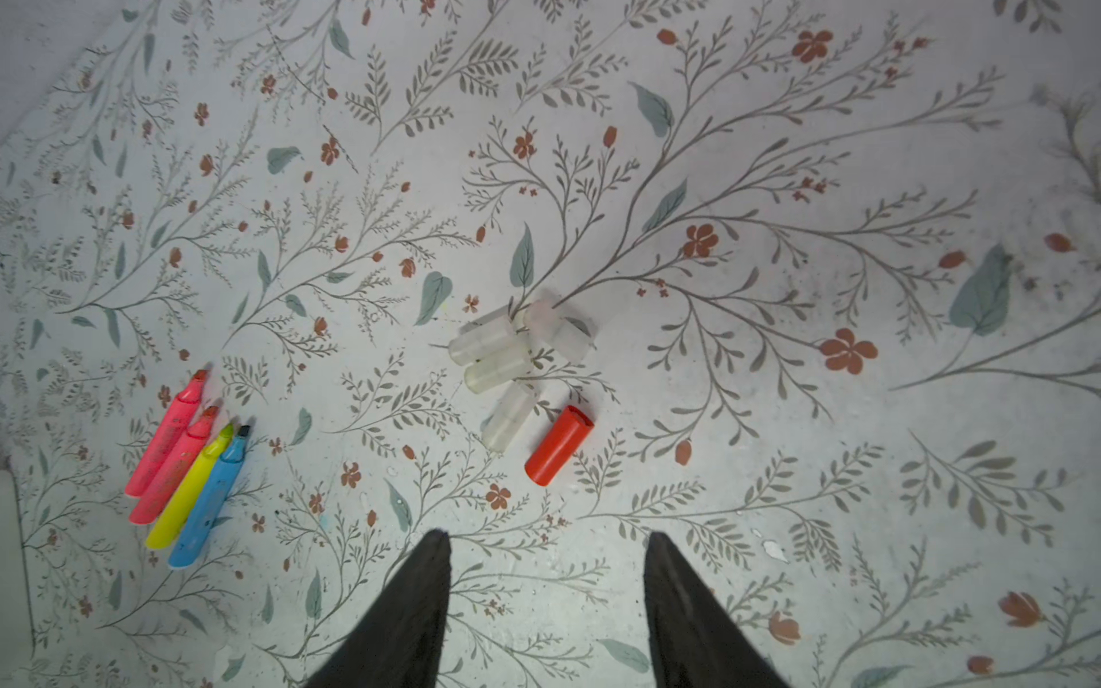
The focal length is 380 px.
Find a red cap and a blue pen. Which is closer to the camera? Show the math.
Red cap: pixel (571, 428), depth ≈ 18.7 cm
Blue pen: pixel (219, 483), depth ≈ 27.2 cm
Comparison: 18.7 < 27.2
Closer to the camera: red cap
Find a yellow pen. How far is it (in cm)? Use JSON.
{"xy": [170, 524], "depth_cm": 29.0}
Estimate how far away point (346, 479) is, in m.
0.249
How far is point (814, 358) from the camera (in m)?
0.167
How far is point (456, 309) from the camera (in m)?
0.225
